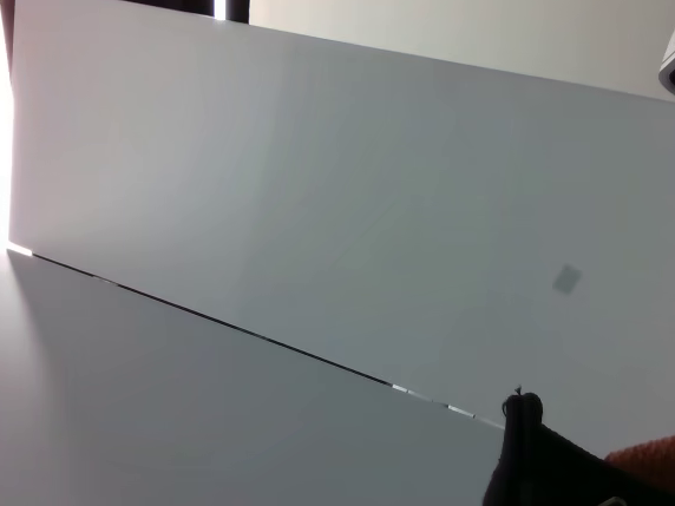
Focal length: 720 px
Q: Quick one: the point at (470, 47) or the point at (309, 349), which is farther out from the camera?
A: the point at (470, 47)
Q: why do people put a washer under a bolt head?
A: It spreads the clamping load and protects the surface underneath.
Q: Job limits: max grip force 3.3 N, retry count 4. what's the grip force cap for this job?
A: The grip force is capped at 3.3 N.
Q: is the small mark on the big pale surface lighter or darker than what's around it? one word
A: Darker
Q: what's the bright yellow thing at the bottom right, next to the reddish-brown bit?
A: Nothing there is bright yellow; the thing beside the reddish-brown bit is black.
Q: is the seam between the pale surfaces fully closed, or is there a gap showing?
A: It isn't fully closed, as a thin gap shows along part of it.
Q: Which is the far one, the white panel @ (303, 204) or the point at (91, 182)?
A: the point at (91, 182)
